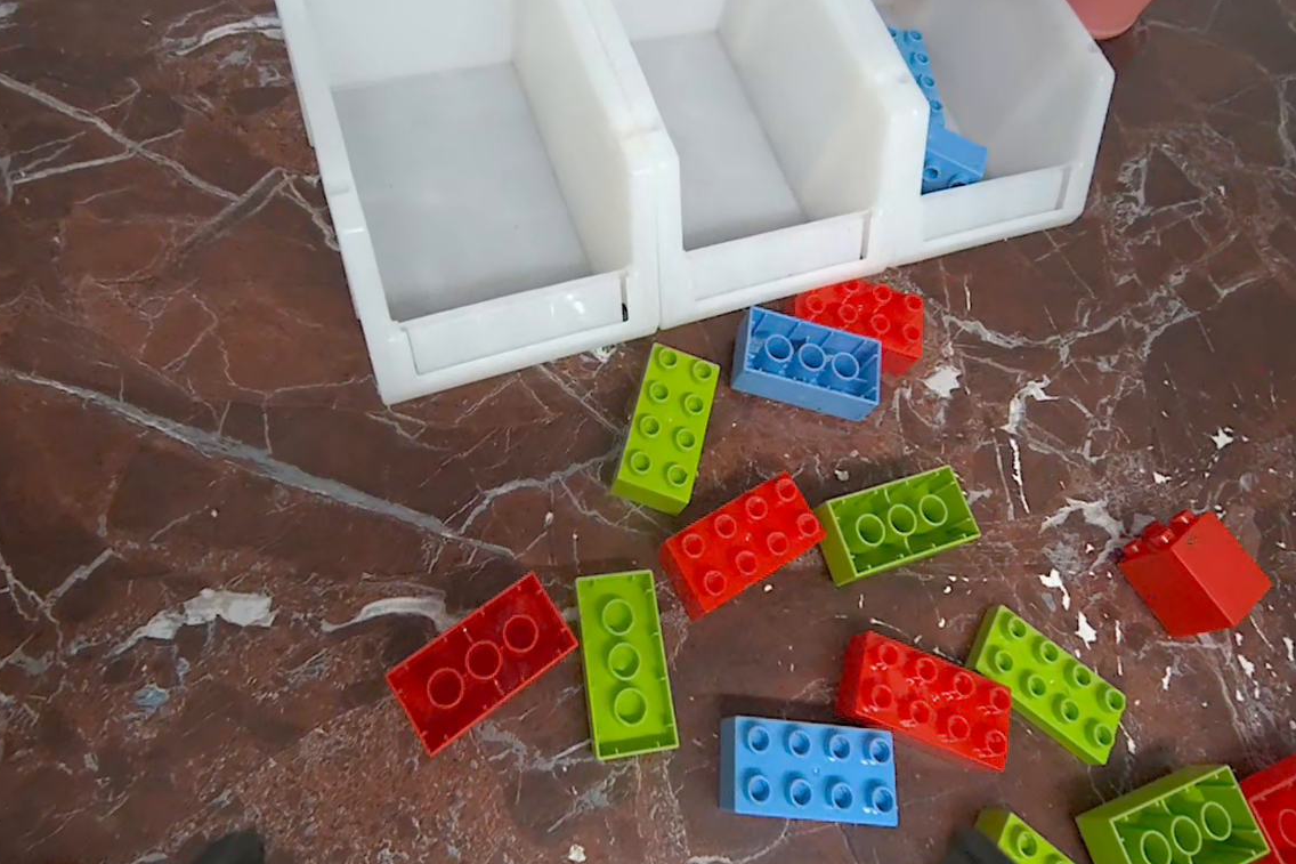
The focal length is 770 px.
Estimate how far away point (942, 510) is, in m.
0.334
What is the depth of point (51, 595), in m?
0.283
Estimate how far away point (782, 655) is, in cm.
32.2
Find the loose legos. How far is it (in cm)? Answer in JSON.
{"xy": [742, 542], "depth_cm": 31.6}
